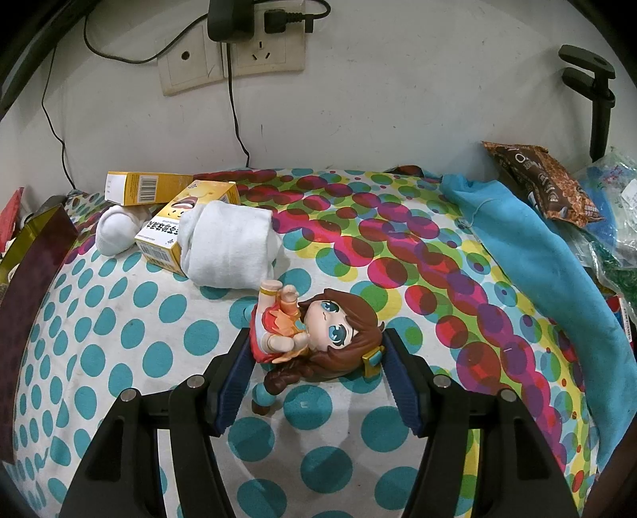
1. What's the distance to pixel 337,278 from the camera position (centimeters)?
18.1 centimeters
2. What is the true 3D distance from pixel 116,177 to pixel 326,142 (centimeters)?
24.4 centimeters
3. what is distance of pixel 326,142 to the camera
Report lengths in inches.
11.1 inches
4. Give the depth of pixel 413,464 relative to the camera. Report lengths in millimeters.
95 millimeters
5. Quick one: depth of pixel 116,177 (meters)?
0.154 meters
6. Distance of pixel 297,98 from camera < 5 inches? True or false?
false
